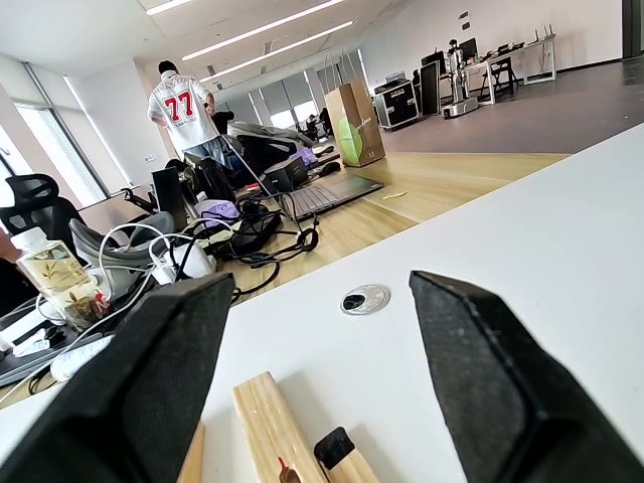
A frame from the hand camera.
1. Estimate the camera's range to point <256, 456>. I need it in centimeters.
About 19.9 cm from the camera.
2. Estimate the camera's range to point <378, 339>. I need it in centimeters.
About 28.6 cm from the camera.
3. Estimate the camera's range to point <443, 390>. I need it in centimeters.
About 8.3 cm from the camera.
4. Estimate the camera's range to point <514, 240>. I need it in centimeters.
About 35.0 cm from the camera.
